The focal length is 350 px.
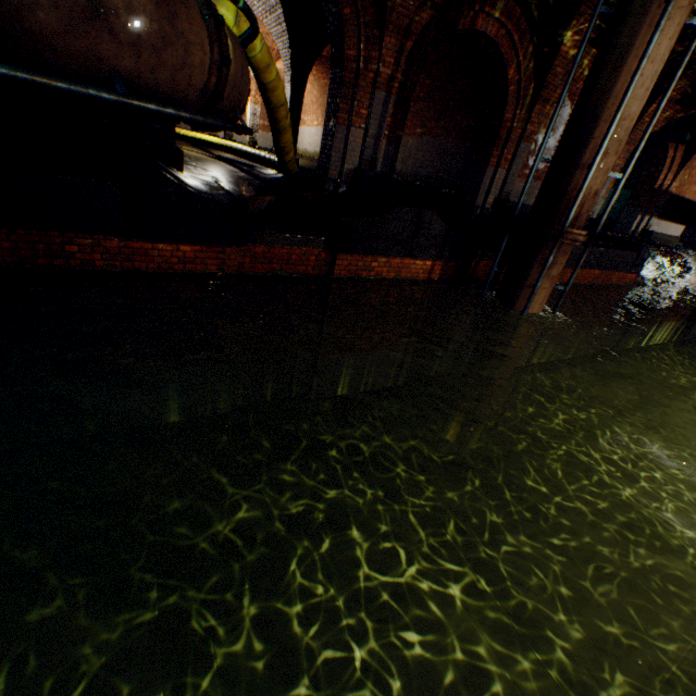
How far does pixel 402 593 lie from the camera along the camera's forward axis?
595 centimetres

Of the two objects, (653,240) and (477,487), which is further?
(653,240)

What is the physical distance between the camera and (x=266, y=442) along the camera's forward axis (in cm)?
741

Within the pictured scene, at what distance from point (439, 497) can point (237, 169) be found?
12.0 metres

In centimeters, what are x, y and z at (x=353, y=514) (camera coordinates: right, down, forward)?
(12, 330, 688)

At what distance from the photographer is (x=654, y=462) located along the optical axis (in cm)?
1070

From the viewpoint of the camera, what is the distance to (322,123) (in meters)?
19.9

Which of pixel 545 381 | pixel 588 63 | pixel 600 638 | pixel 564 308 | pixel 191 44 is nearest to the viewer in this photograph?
pixel 191 44

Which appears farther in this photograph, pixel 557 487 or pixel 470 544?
pixel 557 487

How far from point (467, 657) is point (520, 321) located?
5785 mm

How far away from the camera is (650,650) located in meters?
5.88

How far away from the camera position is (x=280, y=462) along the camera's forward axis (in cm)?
717

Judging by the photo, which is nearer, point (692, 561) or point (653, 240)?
point (692, 561)

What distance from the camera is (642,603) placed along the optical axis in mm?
6645

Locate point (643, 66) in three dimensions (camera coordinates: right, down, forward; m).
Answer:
(4.34, -4.13, 5.11)

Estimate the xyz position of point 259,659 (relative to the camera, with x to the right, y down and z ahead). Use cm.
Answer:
(-123, 431, 481)

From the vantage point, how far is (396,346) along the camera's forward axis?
8.76 metres

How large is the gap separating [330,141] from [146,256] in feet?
16.5

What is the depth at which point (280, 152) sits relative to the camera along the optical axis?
7.43m

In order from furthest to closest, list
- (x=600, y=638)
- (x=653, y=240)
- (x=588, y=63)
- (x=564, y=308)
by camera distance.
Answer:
(x=653, y=240), (x=564, y=308), (x=588, y=63), (x=600, y=638)

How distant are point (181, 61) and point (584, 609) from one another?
9874mm

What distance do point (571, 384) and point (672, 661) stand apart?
8.68 m

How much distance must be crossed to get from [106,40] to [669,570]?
12052 millimetres
